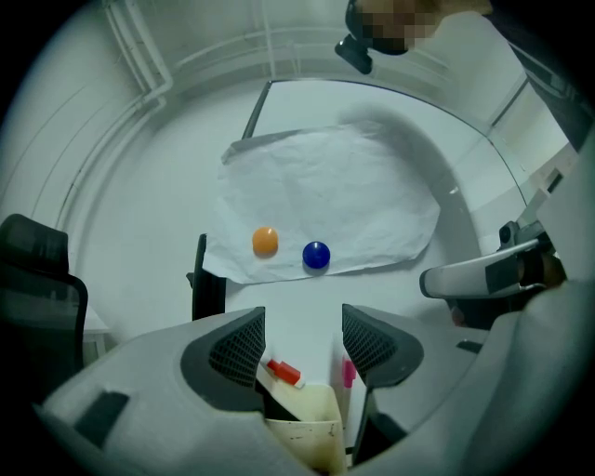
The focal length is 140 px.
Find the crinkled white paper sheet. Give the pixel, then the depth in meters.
(325, 187), 0.166 meters
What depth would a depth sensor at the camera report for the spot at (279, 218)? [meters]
About 0.163 meters
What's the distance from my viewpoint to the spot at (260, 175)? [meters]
About 0.178 meters
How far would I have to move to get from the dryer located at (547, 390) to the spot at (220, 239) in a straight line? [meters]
I don't see the dryer anywhere in the frame.
